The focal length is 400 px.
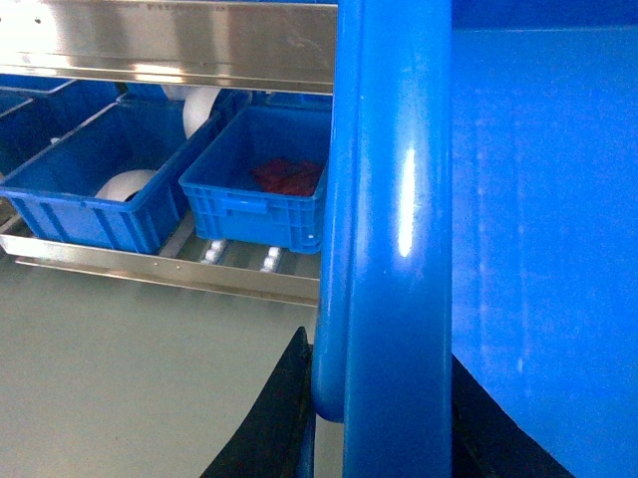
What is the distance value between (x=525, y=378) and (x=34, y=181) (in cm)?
113.2

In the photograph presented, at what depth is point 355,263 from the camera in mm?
68

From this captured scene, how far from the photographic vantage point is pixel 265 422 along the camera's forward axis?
0.067 meters

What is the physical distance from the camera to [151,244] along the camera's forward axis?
911 millimetres

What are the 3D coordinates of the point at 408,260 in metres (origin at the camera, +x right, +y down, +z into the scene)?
(0.013, 0.002, 0.067)

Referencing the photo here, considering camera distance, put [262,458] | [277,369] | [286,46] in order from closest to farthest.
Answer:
[262,458], [277,369], [286,46]

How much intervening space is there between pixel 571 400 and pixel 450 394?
179 millimetres

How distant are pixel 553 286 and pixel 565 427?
2.85 inches

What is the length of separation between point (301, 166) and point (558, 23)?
3.117 feet

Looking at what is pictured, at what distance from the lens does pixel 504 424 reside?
0.066 m

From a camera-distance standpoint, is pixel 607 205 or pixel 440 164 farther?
pixel 607 205

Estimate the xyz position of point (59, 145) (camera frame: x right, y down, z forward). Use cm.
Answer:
(-69.1, -26.4, 103.0)

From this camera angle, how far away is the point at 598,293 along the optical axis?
0.212 metres

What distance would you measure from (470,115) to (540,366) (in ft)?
0.474

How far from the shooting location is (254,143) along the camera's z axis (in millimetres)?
1185

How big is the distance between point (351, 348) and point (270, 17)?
0.457 meters

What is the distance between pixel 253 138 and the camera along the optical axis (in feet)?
3.873

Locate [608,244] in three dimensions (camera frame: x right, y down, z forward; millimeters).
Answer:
(149, -2, 213)

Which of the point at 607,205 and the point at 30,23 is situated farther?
the point at 30,23

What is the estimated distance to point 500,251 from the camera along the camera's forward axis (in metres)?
0.217

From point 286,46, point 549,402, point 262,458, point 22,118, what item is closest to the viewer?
point 262,458

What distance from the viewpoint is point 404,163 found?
0.069m

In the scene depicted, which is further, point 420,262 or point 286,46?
point 286,46
